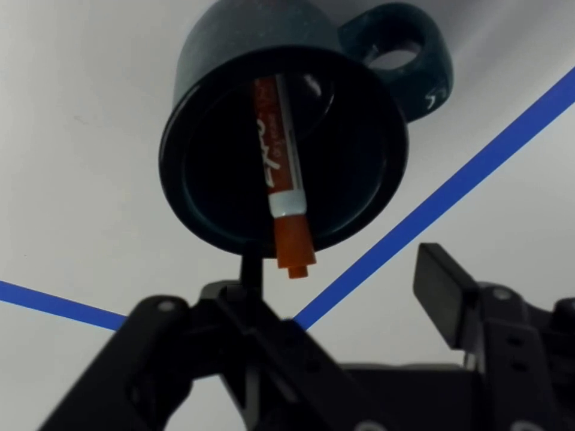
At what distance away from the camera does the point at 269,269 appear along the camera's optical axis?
358mm

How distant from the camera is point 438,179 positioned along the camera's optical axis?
325mm

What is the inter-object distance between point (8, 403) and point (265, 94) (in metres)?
0.45

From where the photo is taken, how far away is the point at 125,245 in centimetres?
31.7

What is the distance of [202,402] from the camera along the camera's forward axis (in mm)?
502

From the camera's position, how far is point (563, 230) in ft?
1.27

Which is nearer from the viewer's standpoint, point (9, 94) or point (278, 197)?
point (278, 197)

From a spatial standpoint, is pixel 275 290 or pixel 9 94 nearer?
pixel 9 94

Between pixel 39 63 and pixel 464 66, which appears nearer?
pixel 39 63

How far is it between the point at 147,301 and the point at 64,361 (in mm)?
357

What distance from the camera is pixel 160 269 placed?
1.115 ft

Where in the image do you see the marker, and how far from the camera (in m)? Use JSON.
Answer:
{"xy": [283, 156], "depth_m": 0.199}

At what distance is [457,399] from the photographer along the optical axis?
0.09 metres

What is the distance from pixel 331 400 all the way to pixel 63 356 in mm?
403

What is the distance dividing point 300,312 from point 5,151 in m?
0.27

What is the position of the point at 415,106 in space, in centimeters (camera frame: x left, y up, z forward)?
(-5.2, 4.4, 18.4)

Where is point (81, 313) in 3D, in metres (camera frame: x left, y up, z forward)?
(0.174, -0.083, 0.360)

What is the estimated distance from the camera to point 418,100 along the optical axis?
183 mm
